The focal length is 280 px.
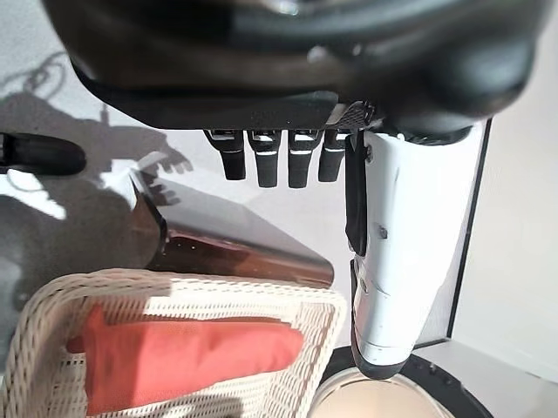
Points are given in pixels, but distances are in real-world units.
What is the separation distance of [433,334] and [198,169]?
55.21 inches

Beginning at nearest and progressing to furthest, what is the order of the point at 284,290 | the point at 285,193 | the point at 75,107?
the point at 284,290 < the point at 75,107 < the point at 285,193

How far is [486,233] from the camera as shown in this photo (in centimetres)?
136.6

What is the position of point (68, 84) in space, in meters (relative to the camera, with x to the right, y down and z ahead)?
(-0.390, -0.213, 0.507)

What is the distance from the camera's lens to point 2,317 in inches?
19.33

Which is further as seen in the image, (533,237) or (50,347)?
(533,237)

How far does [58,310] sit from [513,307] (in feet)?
5.362

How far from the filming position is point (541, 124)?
1180 millimetres

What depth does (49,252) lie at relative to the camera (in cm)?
52.2

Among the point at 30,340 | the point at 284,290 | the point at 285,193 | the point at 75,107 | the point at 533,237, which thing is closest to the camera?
the point at 30,340

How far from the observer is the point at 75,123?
1.709 feet

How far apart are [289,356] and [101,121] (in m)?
0.534

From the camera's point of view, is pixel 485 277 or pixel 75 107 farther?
pixel 485 277

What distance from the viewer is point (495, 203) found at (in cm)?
133.8

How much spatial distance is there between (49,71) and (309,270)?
0.562m

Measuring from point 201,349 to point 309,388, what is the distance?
192 mm

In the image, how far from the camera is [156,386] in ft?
0.867

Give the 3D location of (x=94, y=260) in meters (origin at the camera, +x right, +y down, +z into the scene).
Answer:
(-0.380, 0.114, 0.562)

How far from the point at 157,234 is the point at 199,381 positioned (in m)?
0.161

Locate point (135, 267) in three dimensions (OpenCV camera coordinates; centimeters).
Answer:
(-32.0, 13.7, 60.2)

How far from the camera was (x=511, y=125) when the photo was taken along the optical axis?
1.277 metres

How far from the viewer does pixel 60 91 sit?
0.503 metres
